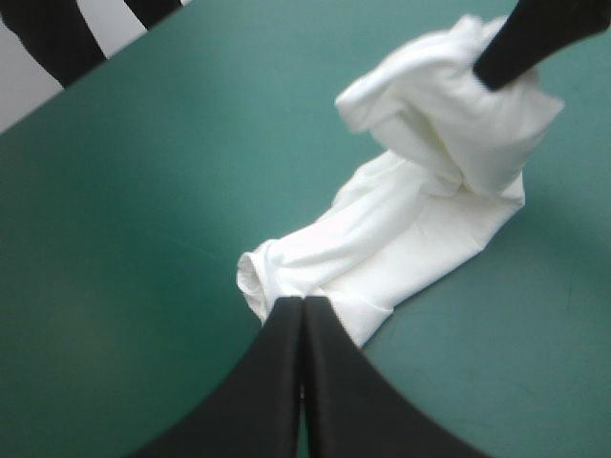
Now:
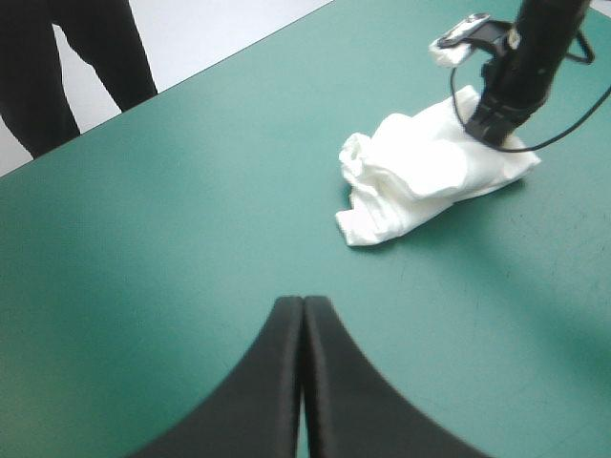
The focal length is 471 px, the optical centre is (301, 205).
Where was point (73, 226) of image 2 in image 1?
[99, 176]
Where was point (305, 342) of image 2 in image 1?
on the gripper
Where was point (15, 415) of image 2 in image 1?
[57, 387]
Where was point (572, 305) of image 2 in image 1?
out of view
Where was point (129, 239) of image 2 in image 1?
[159, 190]
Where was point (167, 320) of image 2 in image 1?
[208, 283]
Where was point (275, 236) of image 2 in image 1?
[324, 184]
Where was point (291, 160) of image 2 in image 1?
[340, 88]
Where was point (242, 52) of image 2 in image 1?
out of view
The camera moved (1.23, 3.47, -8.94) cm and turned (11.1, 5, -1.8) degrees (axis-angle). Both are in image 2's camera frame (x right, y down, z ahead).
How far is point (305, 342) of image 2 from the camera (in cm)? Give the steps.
In image 1: it moves with the camera, so can't triangulate
Depth: about 9.6 cm
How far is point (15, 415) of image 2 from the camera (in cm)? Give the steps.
In image 1: (57, 387)
Lens distortion: small
Corrected for the turn = (57, 387) rotated by (-11.1, -5, 1.8) degrees = (-36, 506)
Shift in y = 506 - 415 = 91 px
Pixels from centre = 506 - 205 = 301 px
Depth = (focal length * move down - pixels from centre * move ahead) / shift = (471 * 3.47 - 301 * (-8.94)) / 91 = (1634.37 - (-2690.94)) / 91 = 4325.31 / 91 = 47.5 cm
